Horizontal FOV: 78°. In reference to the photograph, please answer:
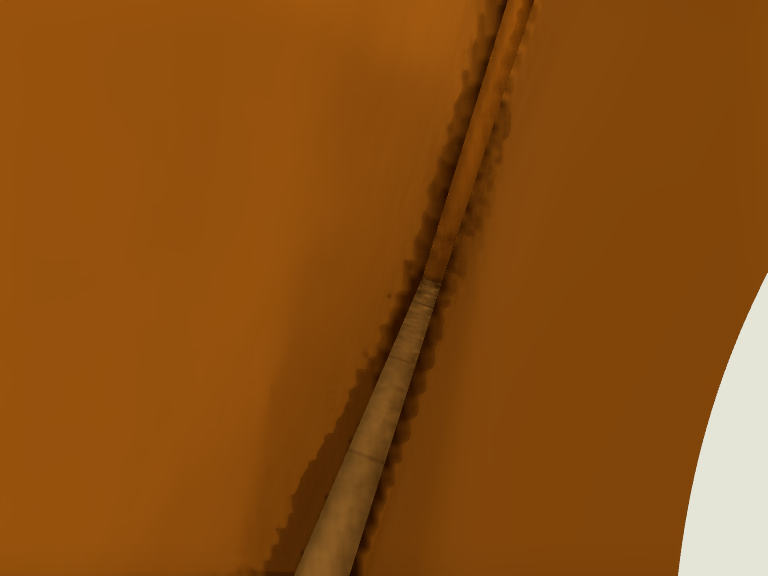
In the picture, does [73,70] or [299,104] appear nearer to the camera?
[73,70]

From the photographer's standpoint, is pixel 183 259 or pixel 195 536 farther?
pixel 195 536

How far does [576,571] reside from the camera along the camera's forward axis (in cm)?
2.2

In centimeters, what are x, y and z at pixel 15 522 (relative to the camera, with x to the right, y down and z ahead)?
(-10.1, 6.5, 13.2)

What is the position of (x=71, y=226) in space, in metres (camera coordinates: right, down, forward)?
(-0.077, -0.015, 0.118)

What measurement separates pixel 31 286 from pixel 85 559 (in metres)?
0.118

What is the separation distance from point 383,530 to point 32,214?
17.3cm

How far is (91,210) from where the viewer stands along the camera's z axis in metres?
0.123

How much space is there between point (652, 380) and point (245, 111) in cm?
18.8

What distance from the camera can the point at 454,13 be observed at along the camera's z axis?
24.61 inches

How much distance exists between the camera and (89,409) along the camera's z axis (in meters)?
0.148

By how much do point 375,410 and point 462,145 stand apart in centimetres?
125.1

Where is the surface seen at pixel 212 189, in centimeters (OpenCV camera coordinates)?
(-6.3, -3.6, 17.7)

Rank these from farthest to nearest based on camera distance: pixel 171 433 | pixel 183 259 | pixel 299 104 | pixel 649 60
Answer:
1. pixel 299 104
2. pixel 171 433
3. pixel 183 259
4. pixel 649 60

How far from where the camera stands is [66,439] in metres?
0.142

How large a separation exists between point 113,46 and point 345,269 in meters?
0.354

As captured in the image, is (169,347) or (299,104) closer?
(169,347)

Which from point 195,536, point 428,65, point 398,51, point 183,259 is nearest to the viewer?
point 183,259

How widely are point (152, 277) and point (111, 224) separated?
0.030 m

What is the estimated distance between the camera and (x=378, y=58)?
1.114ft

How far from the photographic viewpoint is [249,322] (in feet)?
0.845

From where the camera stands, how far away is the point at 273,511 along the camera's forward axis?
1.637 ft

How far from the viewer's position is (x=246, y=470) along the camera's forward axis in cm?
34.6
